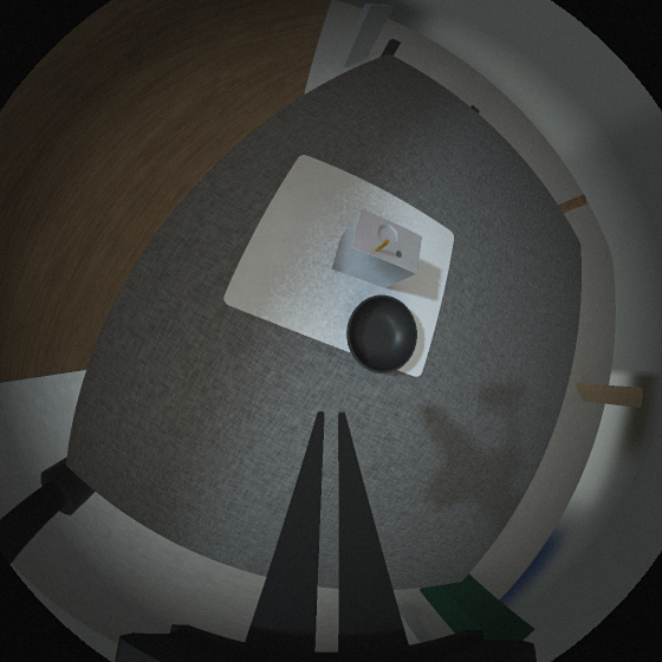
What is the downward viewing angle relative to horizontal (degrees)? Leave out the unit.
76

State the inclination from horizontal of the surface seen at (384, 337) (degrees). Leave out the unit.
1

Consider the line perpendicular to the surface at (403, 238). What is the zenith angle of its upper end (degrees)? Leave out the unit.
2

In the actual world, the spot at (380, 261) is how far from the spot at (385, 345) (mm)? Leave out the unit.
117

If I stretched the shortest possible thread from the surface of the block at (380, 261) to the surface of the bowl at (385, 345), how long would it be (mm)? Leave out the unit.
18

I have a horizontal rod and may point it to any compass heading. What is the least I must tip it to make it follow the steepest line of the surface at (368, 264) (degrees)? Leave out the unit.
90

